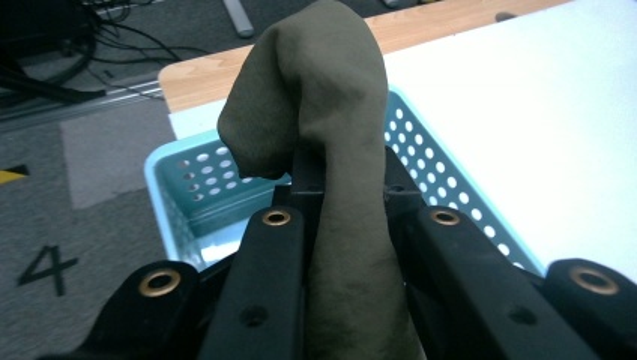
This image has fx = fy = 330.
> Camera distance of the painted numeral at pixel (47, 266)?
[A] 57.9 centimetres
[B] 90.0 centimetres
[B]
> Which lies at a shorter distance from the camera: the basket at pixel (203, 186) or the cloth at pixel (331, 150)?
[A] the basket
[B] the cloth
[B]
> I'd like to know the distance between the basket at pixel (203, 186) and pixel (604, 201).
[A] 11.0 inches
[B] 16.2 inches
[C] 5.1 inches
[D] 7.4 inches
[B]
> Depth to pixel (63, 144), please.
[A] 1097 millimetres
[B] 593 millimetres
[A]
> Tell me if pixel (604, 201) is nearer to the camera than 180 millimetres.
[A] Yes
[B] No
[B]
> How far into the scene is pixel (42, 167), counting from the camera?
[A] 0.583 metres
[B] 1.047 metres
[B]
